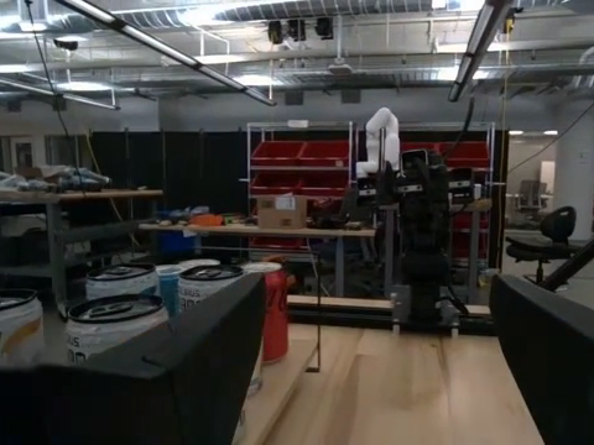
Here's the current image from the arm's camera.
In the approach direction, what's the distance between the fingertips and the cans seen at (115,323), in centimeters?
Around 10 cm.
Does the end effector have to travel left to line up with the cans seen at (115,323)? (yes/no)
Yes.
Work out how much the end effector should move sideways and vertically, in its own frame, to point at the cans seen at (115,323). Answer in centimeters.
15 cm left, 8 cm down.
